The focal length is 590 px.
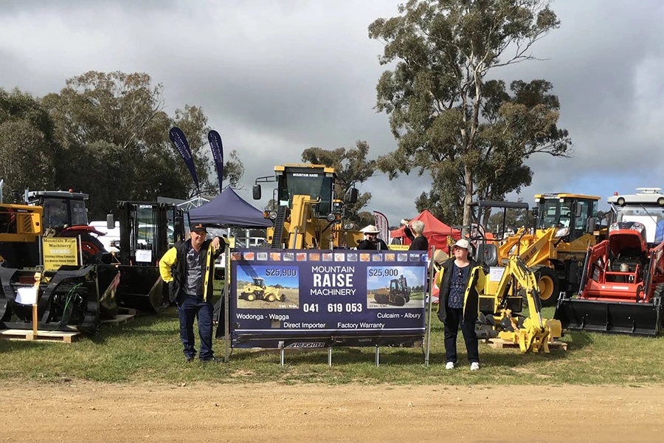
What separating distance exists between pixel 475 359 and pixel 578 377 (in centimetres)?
124

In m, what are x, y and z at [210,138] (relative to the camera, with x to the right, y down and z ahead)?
(-6.89, -4.71, 33.41)

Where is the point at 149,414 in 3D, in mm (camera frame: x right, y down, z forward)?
(-1650, 1744, 5316)

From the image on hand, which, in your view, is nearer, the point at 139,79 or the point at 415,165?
the point at 415,165

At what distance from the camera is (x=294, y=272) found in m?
7.48

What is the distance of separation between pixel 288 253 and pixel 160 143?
43.7 metres

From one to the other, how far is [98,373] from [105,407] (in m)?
1.56

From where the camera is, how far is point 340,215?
14703 mm

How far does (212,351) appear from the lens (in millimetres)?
7602

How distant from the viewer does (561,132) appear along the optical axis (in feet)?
105

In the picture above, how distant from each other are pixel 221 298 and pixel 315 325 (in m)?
1.44

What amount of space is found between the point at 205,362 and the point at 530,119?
2753 cm

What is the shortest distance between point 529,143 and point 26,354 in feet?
93.3

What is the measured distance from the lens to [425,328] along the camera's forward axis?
25.8 ft

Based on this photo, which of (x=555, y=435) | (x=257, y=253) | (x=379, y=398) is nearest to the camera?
(x=555, y=435)

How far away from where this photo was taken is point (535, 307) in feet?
28.7

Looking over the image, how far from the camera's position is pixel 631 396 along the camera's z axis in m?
6.32

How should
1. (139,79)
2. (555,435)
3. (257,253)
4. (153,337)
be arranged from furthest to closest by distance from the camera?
(139,79) → (153,337) → (257,253) → (555,435)

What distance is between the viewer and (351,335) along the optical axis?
754 cm

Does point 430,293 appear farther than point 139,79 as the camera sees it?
No

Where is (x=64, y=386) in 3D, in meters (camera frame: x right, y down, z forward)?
(-2.90, 1.79, 6.39)

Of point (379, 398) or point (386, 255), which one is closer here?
point (379, 398)

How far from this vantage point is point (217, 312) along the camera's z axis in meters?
8.59
